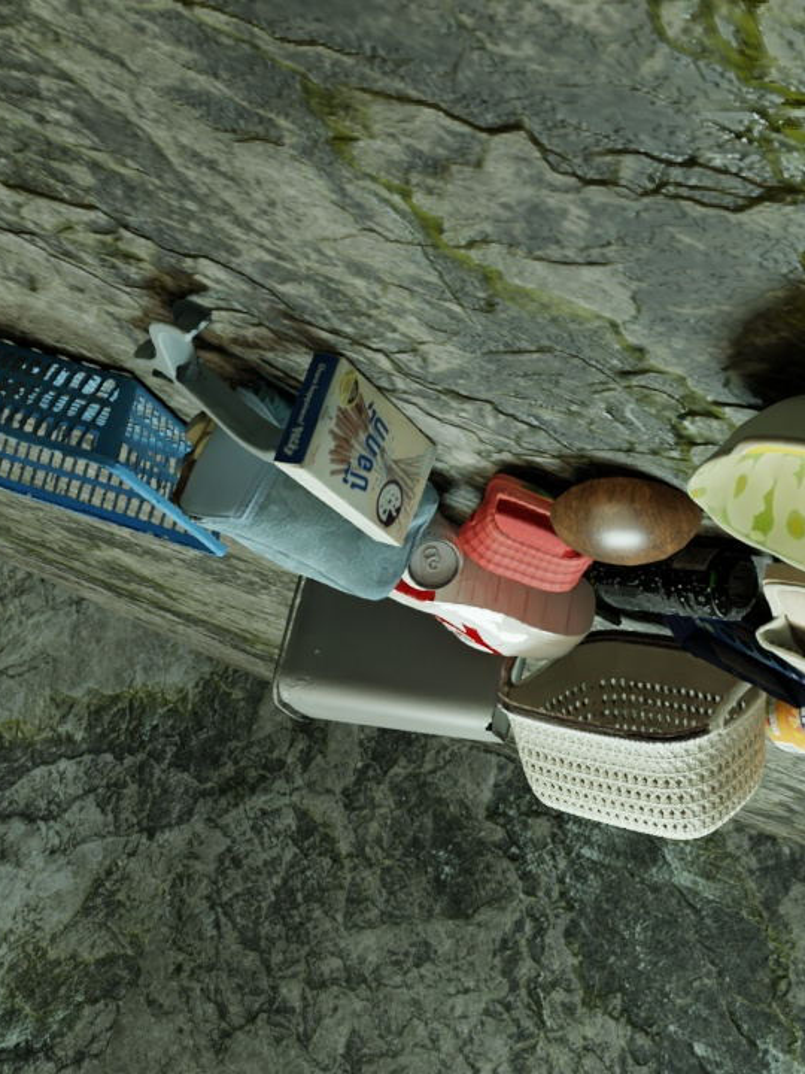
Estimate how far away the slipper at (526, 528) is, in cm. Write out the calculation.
Edges: (475, 508), (583, 575)
True size parallel to the image plane ≈ 10.0 cm
Size in the image = sqrt((583 - 475)^2 + (575 - 508)^2) = 127 px
Focal length ≈ 1370 px
Depth = focal length * true size / size in the image = 1370 * 10.0 / 127 = 107.9 cm
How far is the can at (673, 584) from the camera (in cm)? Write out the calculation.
Edges: (587, 572), (758, 583)
True size parallel to the image plane ≈ 12.9 cm
Size in the image = sqrt((758 - 587)^2 + (583 - 572)^2) = 171 px
Depth = focal length * true size / size in the image = 1370 * 12.9 / 171 = 103.4 cm
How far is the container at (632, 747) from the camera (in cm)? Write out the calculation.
Edges: (499, 708), (765, 708)
True size parallel to the image plane ≈ 24.6 cm
Size in the image = 765 - 499 = 266 px
Depth = focal length * true size / size in the image = 1370 * 24.6 / 266 = 126.7 cm
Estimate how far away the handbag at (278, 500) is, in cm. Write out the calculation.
Edges: (196, 444), (409, 560)
True size parallel to the image plane ≈ 18.5 cm
Size in the image = sqrt((409 - 196)^2 + (560 - 444)^2) = 243 px
Depth = focal length * true size / size in the image = 1370 * 18.5 / 243 = 104.3 cm
